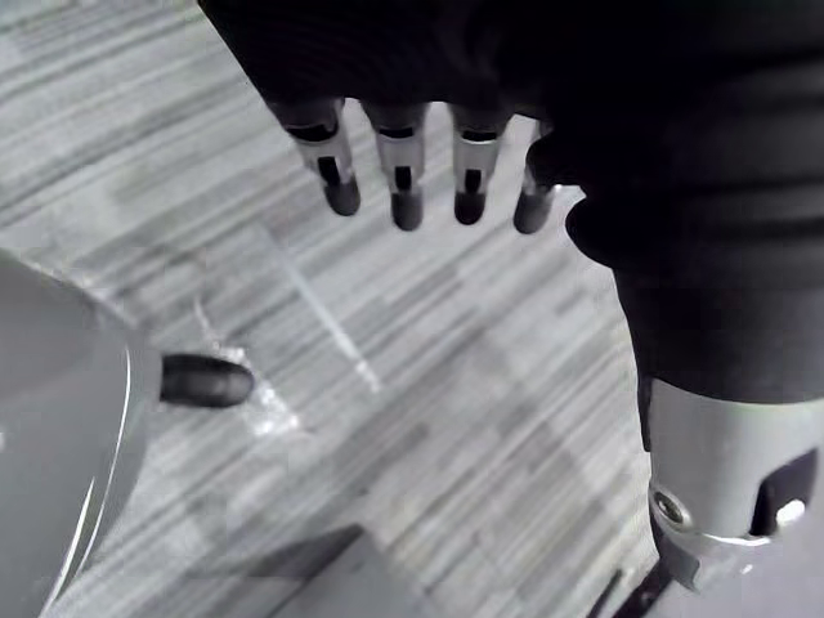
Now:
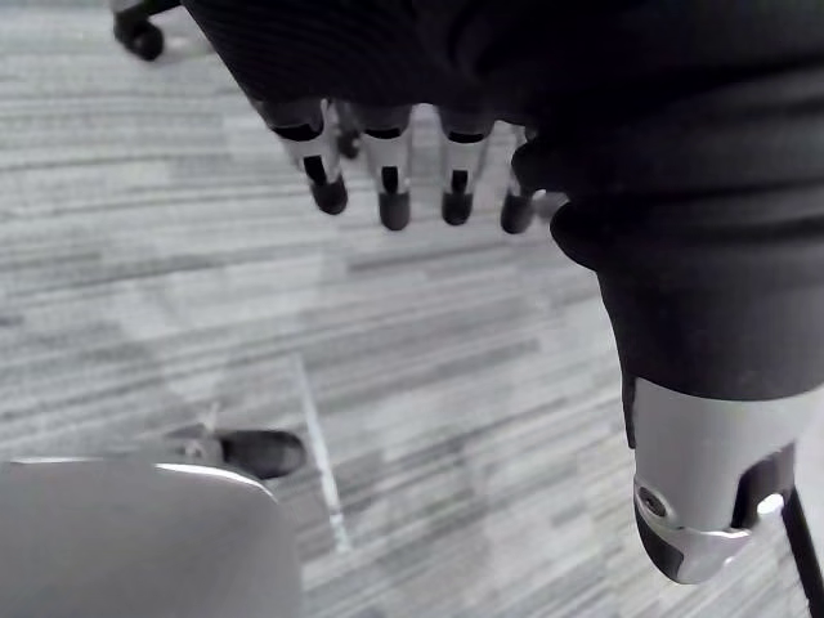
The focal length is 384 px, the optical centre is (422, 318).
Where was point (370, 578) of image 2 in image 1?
[405, 406]
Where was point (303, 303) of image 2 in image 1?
[240, 162]
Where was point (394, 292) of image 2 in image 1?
hidden
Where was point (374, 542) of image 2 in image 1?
[399, 377]
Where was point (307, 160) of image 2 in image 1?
on the gripper
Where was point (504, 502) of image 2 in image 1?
[508, 313]
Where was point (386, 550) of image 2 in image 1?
[412, 380]
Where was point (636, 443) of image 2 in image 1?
on the gripper
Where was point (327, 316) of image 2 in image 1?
[273, 171]
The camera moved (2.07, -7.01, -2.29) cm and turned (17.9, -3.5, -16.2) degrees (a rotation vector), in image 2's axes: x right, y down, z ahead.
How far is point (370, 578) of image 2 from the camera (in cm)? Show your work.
In image 1: (405, 406)
Lens distortion: small
Without the rotation = (405, 406) rotated by (-17.9, 3.5, 16.2) degrees = (382, 538)
Shift in y = 538 − 578 = -40 px
Pixels from centre = 538 − 318 = 220 px
Depth = (focal length × move down − pixels from centre × move ahead) ÷ shift = (384 × (-7.01) − 220 × (-2.29)) ÷ (-40) = (-2691.84 − (-503.8)) ÷ (-40) = -2188.04 ÷ (-40) = 54.7 cm
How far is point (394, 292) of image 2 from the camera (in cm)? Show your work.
In image 1: hidden, so can't triangulate
Depth by eye ≈ 66.7 cm
